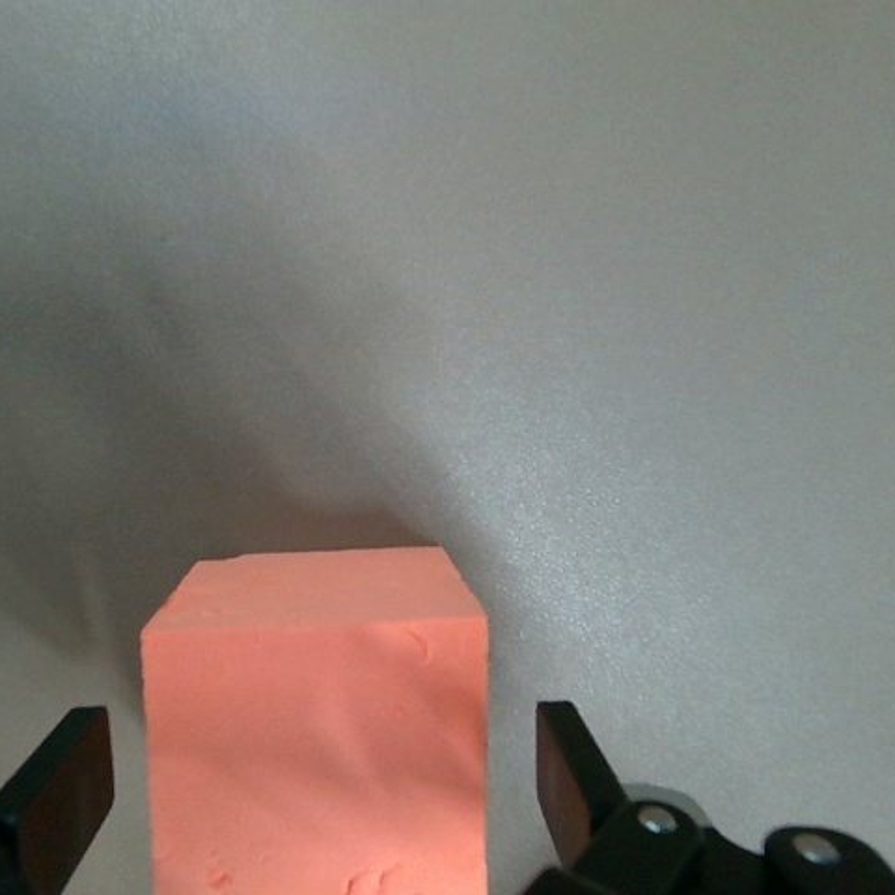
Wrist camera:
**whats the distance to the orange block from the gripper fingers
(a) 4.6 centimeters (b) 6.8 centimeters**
(a) 4.6 centimeters

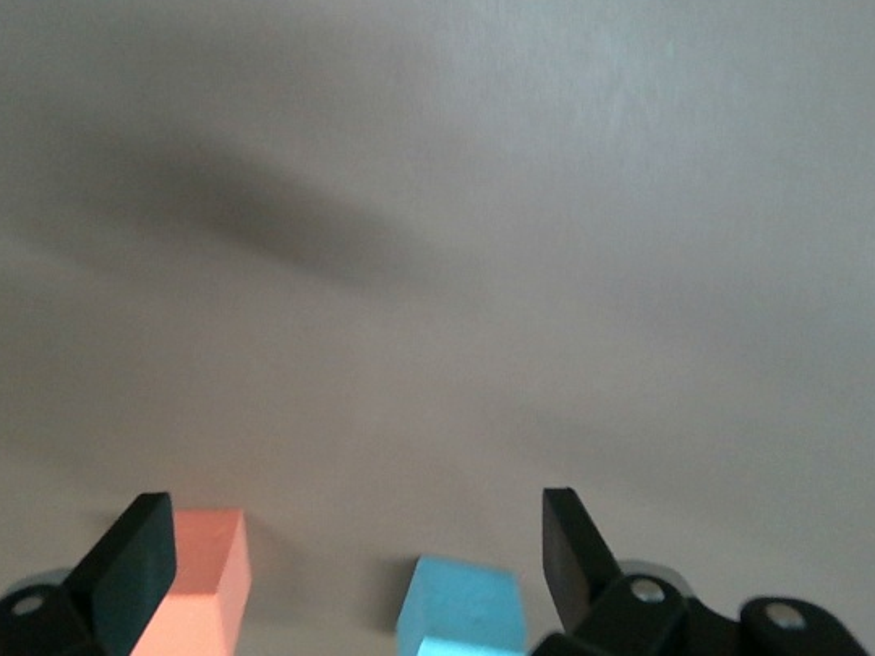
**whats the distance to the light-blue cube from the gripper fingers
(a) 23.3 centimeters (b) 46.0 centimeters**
(a) 23.3 centimeters

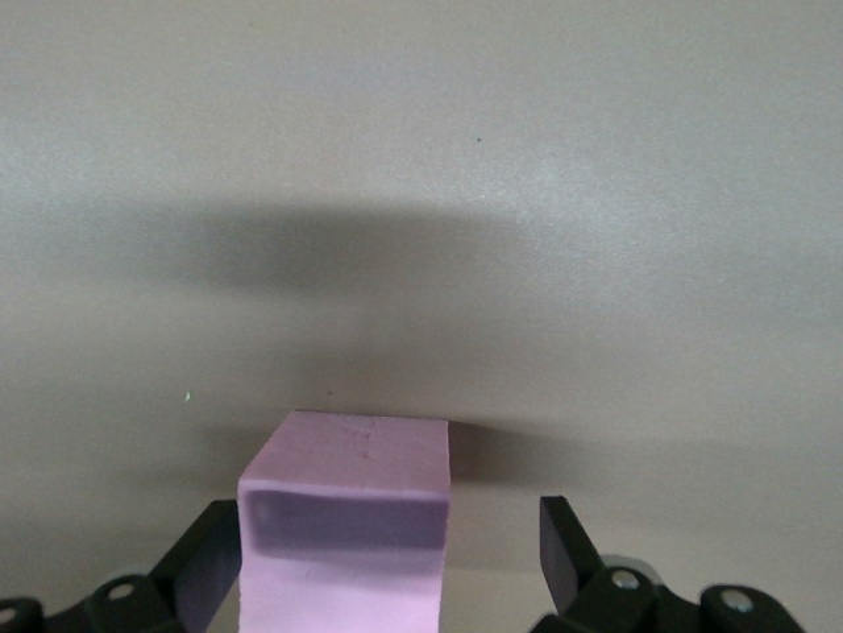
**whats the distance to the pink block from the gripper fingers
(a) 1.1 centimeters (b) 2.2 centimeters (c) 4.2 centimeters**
(b) 2.2 centimeters

